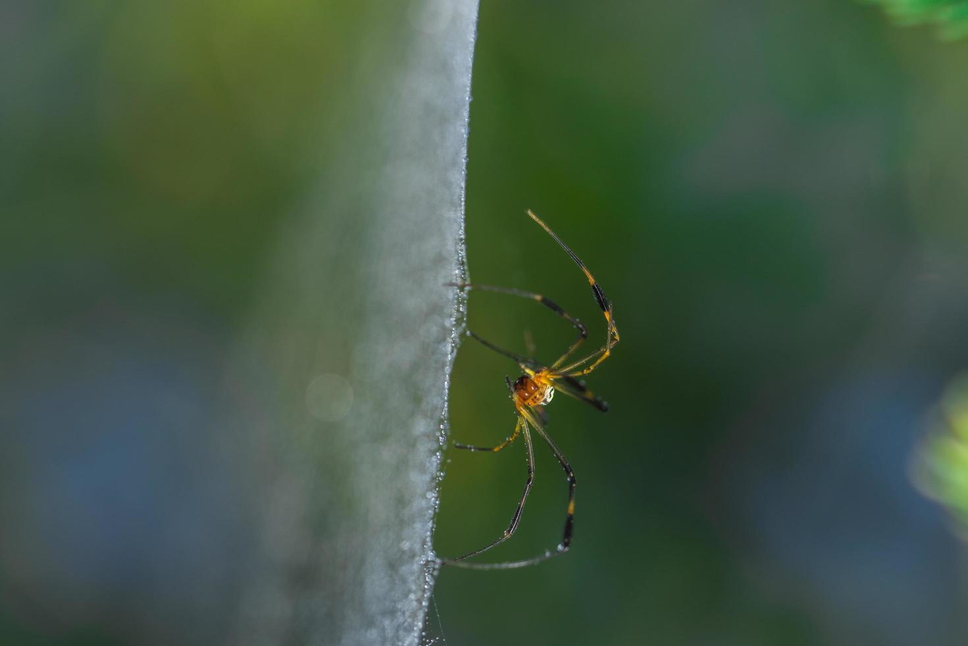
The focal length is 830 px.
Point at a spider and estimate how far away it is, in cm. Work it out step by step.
Pixel: (537, 399)
Edges: (510, 567), (574, 254)
Span in the image = sqrt((574 - 510)**2 + (567 - 254)**2) = 319 px
Real span ~ 2.0 cm
Depth = focal length * real span / span in the image = 830 * 2.0 / 319 = 5.2 cm
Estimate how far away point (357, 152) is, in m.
0.06
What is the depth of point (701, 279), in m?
0.06
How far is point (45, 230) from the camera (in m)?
0.05
